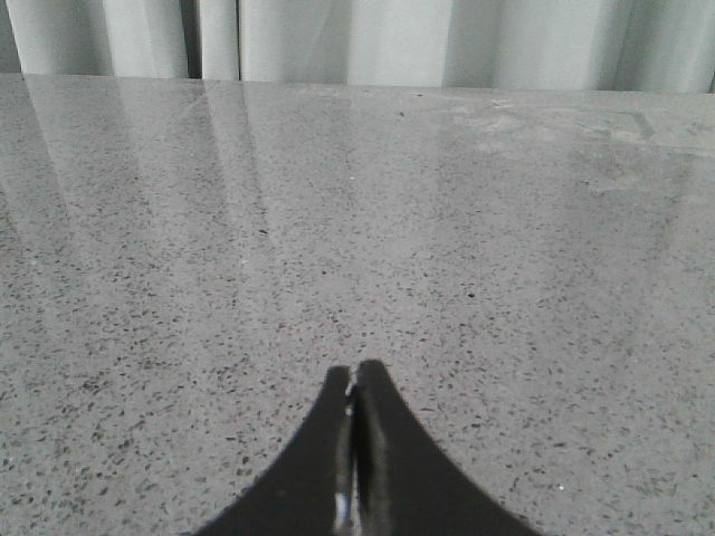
Question: Camera distance of pixel column 177, row 324?
Answer: 9.6 in

Question: Between pixel column 263, row 82 and pixel column 642, row 309, which is nearer the lens?
Answer: pixel column 642, row 309

Question: I need the actual distance from pixel column 263, row 82 to pixel column 92, row 322, not the on-screen one.
Answer: 17.5 in

Question: If I'm looking through this camera, how far away is pixel column 267, row 328?
Answer: 9.5 in

Question: Quick check: how far is pixel column 335, row 346 from pixel column 456, row 321?
Answer: 2.3 in

Question: What's the spatial distance between pixel column 177, row 324 and pixel column 642, row 309?
Answer: 8.4 in

Question: I need to know if pixel column 92, row 322 is closer than 17 in to the camera. Reply YES or NO.
Answer: YES

